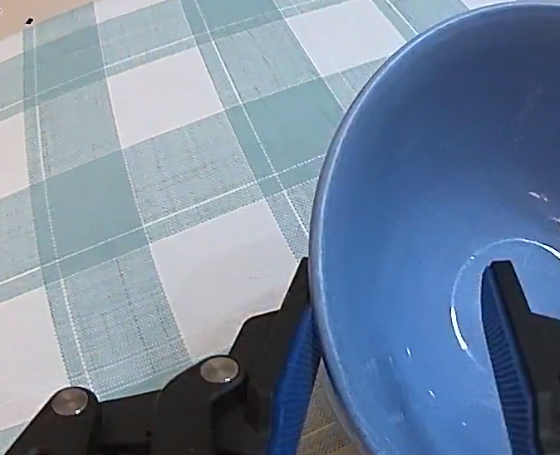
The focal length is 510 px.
1. Roughly how far is the big blue bowl near (555, 253) from the checked tablecloth near (31, 154) in the actual scene?
~0.336 metres.
2. Find the depth of the big blue bowl near (555, 253).
~0.167 metres.
3. Which is the more faraway one, the spot at pixel (435, 448) or the checked tablecloth near (31, 154)?
The checked tablecloth near (31, 154).
4. Give me the range from the camera to the spot at pixel (185, 217).
~0.307 metres.
5. Depth of the spot at pixel (449, 236) from the viewer?
~0.162 metres.
